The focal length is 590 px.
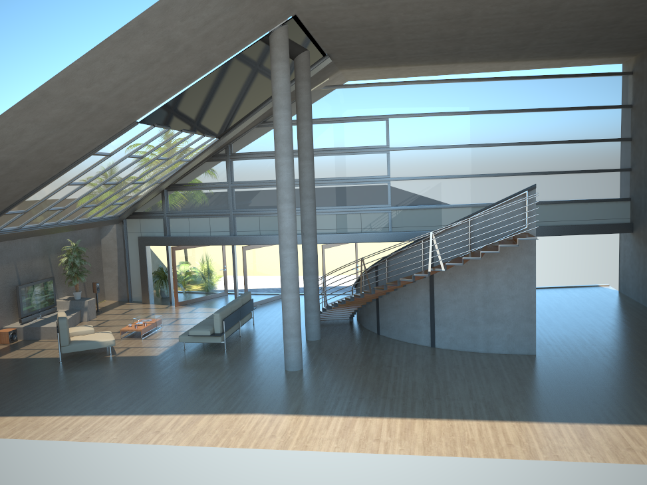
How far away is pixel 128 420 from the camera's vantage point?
9886 millimetres

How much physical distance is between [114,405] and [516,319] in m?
8.26

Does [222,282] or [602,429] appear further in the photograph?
[222,282]

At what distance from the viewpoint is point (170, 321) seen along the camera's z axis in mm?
17126

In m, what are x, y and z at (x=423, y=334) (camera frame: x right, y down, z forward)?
(2.30, 2.12, 13.61)

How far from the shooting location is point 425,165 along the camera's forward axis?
1769 cm

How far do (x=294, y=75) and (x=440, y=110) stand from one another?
4877 millimetres

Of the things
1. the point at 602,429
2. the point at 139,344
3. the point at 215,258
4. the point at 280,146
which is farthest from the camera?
the point at 215,258

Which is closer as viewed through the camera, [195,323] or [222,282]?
[195,323]

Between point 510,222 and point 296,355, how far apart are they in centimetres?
527

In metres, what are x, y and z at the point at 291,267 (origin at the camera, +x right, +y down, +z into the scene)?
(-0.65, 0.51, 11.95)

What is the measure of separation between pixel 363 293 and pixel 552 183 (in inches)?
318

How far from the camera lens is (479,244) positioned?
1270 centimetres

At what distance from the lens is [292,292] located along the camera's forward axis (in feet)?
39.4

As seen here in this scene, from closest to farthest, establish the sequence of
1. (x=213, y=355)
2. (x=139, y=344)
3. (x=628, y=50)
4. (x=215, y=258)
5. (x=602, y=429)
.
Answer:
(x=602, y=429) < (x=213, y=355) < (x=139, y=344) < (x=628, y=50) < (x=215, y=258)

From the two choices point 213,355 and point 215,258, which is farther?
point 215,258

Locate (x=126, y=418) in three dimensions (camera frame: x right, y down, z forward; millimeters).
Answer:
(-3342, 2986, 9978)

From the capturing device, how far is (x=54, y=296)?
17.2m

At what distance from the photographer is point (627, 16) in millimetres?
12708

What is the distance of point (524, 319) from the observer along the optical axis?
41.3ft

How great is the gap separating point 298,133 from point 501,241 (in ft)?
17.4

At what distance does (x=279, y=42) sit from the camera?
11.5m

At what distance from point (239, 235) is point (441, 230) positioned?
8.48 metres
